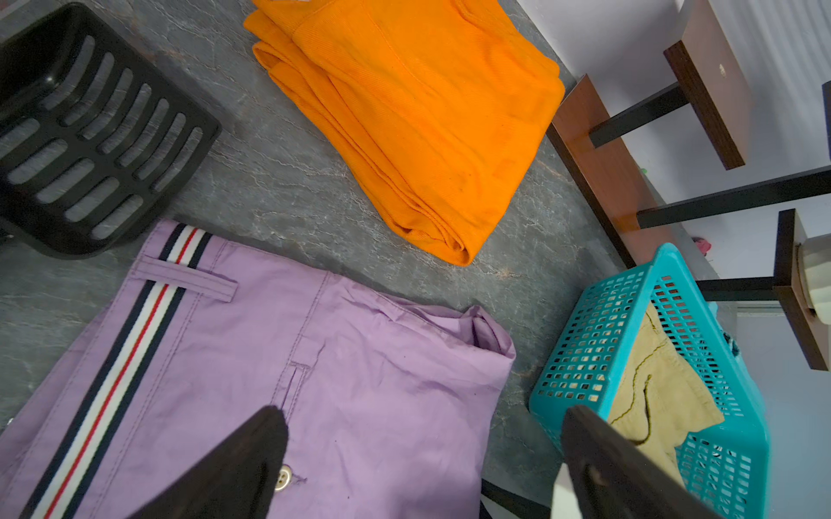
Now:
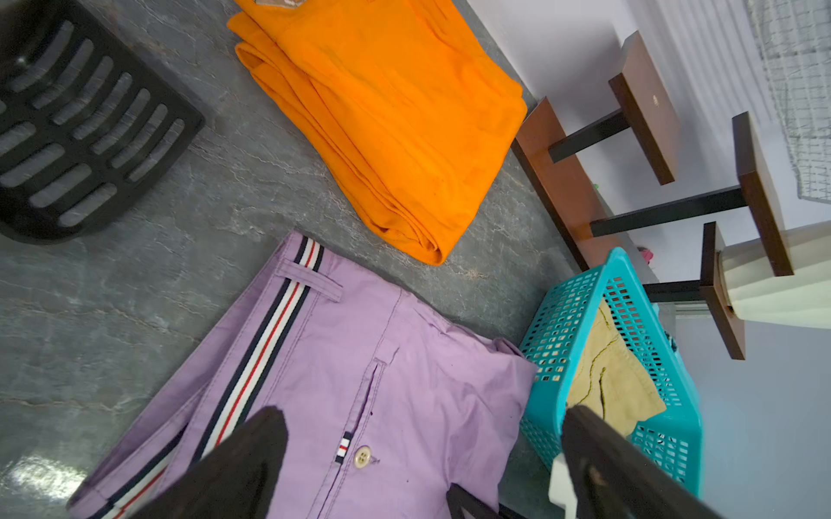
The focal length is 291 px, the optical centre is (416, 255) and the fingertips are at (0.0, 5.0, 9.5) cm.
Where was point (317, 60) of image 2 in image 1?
[334, 54]
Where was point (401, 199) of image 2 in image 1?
[425, 197]
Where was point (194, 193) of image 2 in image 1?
[217, 200]
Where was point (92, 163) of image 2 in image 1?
[120, 175]
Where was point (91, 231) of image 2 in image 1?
[122, 242]
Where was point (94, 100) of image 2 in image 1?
[118, 113]
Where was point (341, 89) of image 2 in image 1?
[360, 84]
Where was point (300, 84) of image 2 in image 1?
[317, 82]
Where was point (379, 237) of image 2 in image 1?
[403, 238]
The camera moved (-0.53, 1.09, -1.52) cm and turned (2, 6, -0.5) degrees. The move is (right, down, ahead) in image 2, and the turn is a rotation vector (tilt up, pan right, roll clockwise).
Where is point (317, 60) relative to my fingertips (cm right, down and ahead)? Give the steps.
Same point in image 1: (334, 54)
Lens distortion: small
Corrected for the turn = (334, 54) rotated by (-2, -6, 0.5) degrees = (304, 61)
Parallax in x = 304 - 317 = -13 px
Pixels from centre = 304 - 416 = -112 px
Depth = (focal length * move right - pixels from centre * move ahead) / parallax = (291 * (-0.53) - (-112) * (-1.52)) / (-13) = (-154.23 - 170.24) / (-13) = -324.47 / (-13) = 25.0 cm
Right of the camera ~ -8.5 cm
Down from the camera ~ -15.8 cm
From the fingertips = (right, down, depth) - fingertips = (-8.5, -15.8, 25.0) - (0.0, 5.0, 9.5) = (-8.5, -20.8, 15.5) cm
Would closing now pinch that exact spot? no
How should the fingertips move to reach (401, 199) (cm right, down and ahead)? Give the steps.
Same point in image 1: (425, 197)
Lens distortion: small
Corrected for the turn = (425, 197) rotated by (-2, -6, 0.5) degrees = (395, 207)
Parallax in y = 207 - 199 = 8 px, too small to triangulate
Estimated depth ~ 29.6 cm
Right of the camera ~ -1.5 cm
Down from the camera ~ -5.4 cm
From the fingertips = (right, down, depth) - fingertips = (-1.5, -5.4, 29.6) - (0.0, 5.0, 9.5) = (-1.5, -10.4, 20.1) cm
Would closing now pinch that exact spot? no
